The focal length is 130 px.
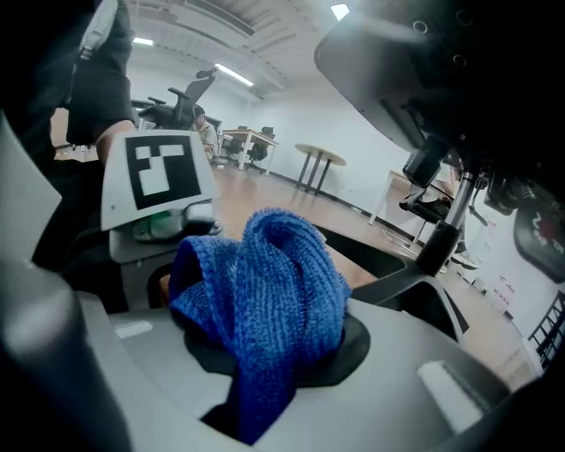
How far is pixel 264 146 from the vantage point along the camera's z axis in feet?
9.818

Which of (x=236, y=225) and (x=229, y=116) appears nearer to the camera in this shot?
(x=236, y=225)

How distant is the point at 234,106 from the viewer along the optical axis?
128.25 inches

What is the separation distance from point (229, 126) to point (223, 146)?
2.859 feet

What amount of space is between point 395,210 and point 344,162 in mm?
1285

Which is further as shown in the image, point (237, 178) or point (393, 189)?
point (393, 189)

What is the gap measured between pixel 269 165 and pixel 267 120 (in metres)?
1.428

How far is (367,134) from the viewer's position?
6.769ft

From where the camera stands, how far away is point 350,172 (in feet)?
7.787

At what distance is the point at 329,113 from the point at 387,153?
58.91 inches

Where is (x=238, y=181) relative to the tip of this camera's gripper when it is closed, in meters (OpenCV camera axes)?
(-0.416, -0.456, 1.197)

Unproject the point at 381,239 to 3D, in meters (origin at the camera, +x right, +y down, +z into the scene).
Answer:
(0.907, 0.170, 1.012)

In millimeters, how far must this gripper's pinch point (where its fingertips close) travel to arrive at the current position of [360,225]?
1471

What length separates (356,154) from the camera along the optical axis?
7.403ft

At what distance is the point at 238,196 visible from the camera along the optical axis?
835 mm

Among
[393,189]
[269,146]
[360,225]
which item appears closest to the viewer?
[360,225]

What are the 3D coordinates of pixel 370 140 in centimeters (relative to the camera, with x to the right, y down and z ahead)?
(175.4, -155.4, 206.3)

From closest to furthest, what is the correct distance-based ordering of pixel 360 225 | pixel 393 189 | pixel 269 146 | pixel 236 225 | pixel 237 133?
pixel 236 225, pixel 360 225, pixel 393 189, pixel 237 133, pixel 269 146

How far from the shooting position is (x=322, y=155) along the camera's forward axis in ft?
7.442

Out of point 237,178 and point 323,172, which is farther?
point 323,172

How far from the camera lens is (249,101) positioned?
3.408m

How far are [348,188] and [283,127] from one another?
217.2 centimetres

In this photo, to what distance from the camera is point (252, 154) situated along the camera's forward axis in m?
3.088

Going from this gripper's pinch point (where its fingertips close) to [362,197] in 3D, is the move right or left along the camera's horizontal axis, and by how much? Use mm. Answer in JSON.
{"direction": "right", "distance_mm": 1605}

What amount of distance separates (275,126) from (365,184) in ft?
8.487

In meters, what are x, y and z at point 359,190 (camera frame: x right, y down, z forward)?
(1.550, -0.593, 2.333)
